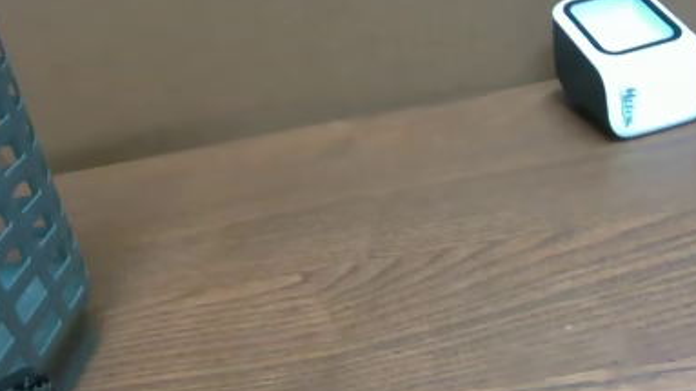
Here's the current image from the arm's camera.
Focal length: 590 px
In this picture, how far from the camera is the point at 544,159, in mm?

Roughly 468 mm.

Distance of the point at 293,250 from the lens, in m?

Roughly 0.439 m.

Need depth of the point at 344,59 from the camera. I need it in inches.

Roughly 23.9 in.

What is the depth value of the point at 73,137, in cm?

Roughly 67.6 cm.

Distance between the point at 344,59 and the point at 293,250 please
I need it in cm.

Roughly 24.9 cm.

